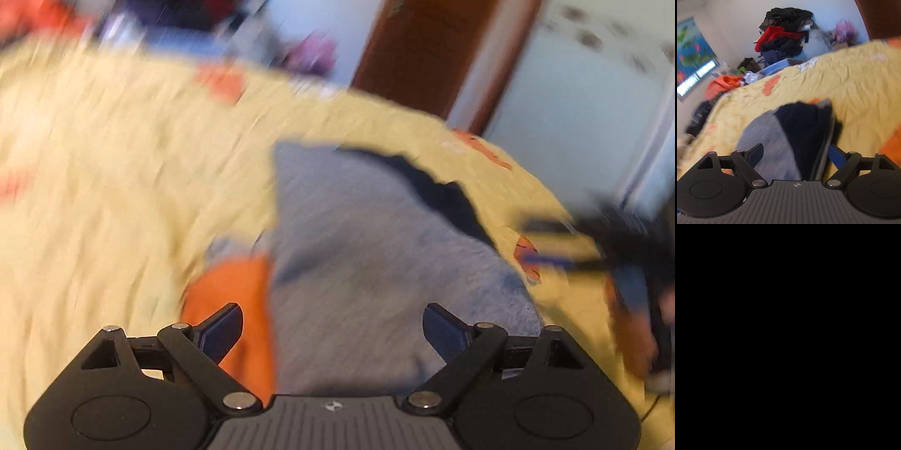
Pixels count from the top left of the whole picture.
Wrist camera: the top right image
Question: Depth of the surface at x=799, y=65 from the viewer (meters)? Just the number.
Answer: 0.55

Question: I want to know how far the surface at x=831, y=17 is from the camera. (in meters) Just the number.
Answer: 1.53

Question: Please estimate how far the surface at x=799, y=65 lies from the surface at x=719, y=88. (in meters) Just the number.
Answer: 0.74

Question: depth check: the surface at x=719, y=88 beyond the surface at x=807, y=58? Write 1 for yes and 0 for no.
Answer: 0

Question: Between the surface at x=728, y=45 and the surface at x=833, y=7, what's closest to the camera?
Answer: surface at x=833, y=7

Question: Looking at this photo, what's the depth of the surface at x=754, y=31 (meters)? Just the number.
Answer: 2.11

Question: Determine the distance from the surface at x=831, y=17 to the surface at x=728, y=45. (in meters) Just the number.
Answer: 2.23

